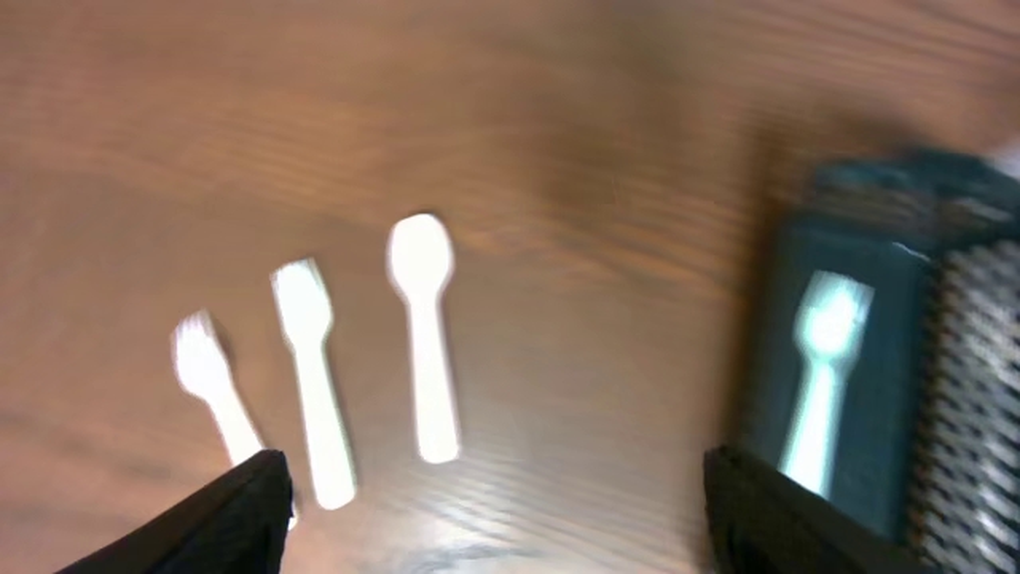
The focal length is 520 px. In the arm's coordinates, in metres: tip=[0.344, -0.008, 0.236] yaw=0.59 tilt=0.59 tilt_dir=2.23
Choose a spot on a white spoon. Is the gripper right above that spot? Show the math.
White spoon: pixel (419, 254)
Where the gripper would land: (530, 387)
Offset right in the picture ~ -0.074 m
Offset up in the picture ~ 0.088 m
Picture right, in the arm's axes = (cos(yaw), sin(yaw)) = (cos(0.59), sin(0.59)) = (0.831, 0.556)
Picture up, in the arm's axes = (-sin(yaw), cos(yaw)) = (-0.556, 0.831)
Move = offset right * picture right + offset up * picture up = -0.074 * (0.831, 0.556) + 0.088 * (-0.556, 0.831) = (-0.110, 0.032) m
Goal = tip + move = (0.344, -0.008) + (-0.110, 0.032) = (0.234, 0.024) m
Distance to move = sqrt((-0.110)**2 + 0.032**2) = 0.115 m
Lined up (within 0.02 m)? 0.115 >= 0.02, so no
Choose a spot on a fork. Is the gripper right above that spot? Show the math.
Fork: pixel (837, 297)
Where the gripper would land: (530, 387)
Offset right in the picture ~ 0.195 m
Offset up in the picture ~ 0.058 m
Picture right, in the arm's axes = (cos(yaw), sin(yaw)) = (cos(0.59), sin(0.59)) = (0.831, 0.556)
Picture up, in the arm's axes = (-sin(yaw), cos(yaw)) = (-0.556, 0.831)
Move = offset right * picture right + offset up * picture up = 0.195 * (0.831, 0.556) + 0.058 * (-0.556, 0.831) = (0.130, 0.157) m
Goal = tip + move = (0.344, -0.008) + (0.130, 0.157) = (0.474, 0.149) m
Distance to move = sqrt(0.130**2 + 0.157**2) = 0.204 m
Lined up (within 0.02 m)? 0.204 >= 0.02, so no
